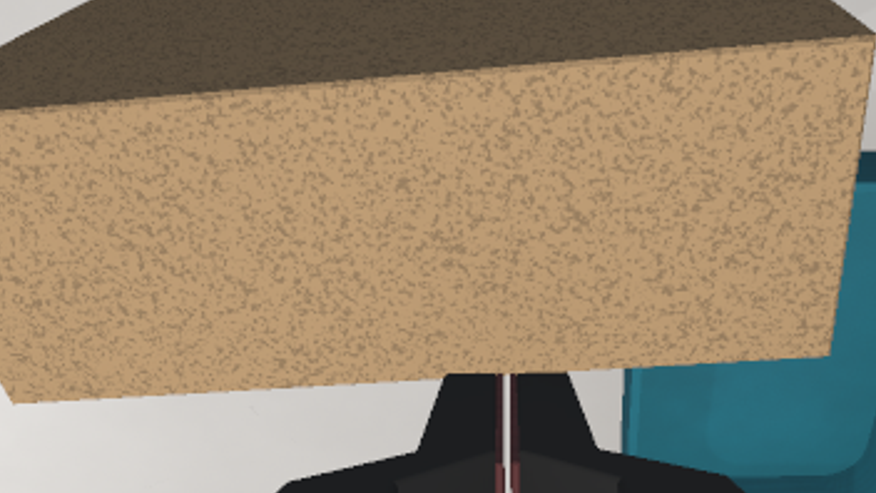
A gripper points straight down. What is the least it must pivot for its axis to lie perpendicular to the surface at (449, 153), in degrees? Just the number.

0

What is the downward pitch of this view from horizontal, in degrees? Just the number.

57

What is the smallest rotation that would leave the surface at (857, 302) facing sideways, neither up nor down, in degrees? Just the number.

90

